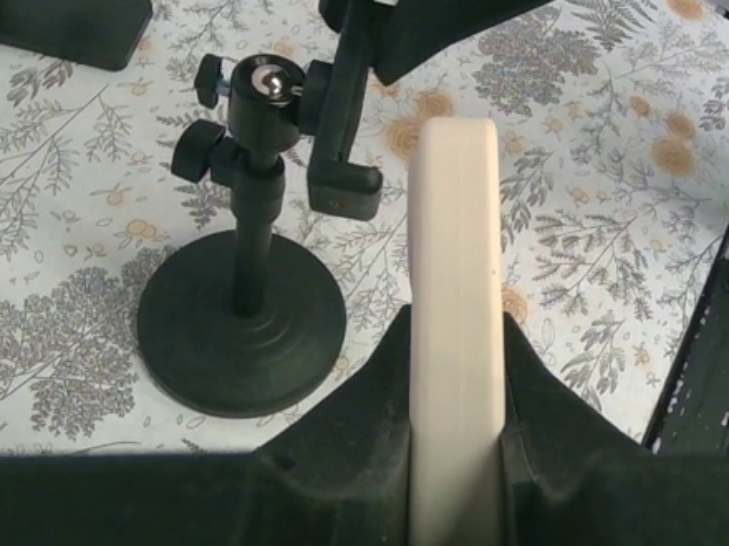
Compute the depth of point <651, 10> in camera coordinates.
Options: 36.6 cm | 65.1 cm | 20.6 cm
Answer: 65.1 cm
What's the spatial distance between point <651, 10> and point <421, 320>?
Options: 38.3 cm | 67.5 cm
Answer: 67.5 cm
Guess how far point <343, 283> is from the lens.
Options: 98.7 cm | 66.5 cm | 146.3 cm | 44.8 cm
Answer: 44.8 cm
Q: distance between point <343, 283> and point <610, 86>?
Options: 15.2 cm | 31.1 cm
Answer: 31.1 cm
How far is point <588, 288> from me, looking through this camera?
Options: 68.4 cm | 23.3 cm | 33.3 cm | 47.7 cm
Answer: 47.7 cm
